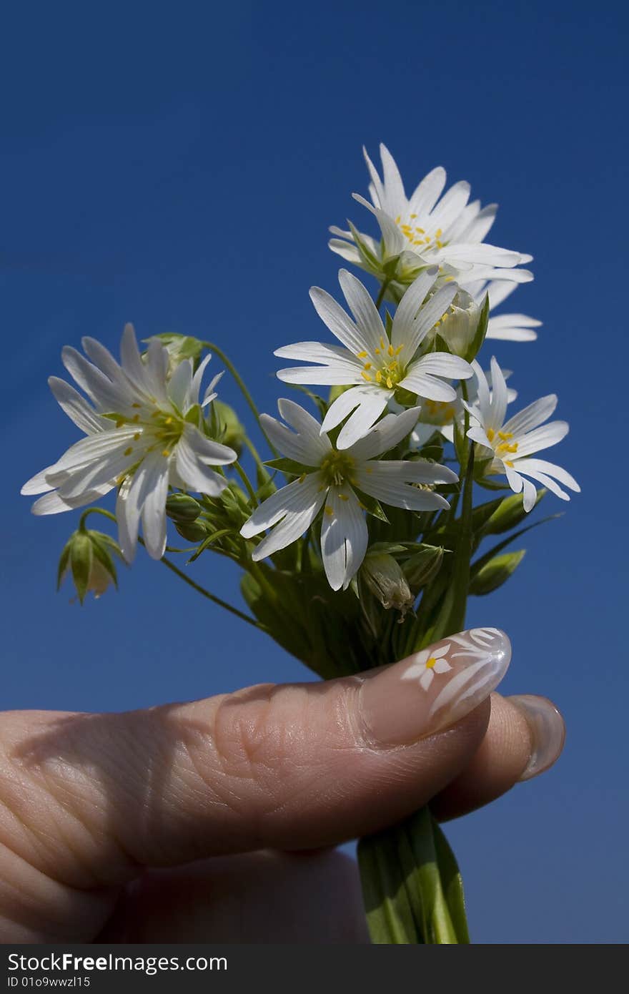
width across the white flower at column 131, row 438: 1 inch.
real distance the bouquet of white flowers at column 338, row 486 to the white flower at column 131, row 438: 1 inch.
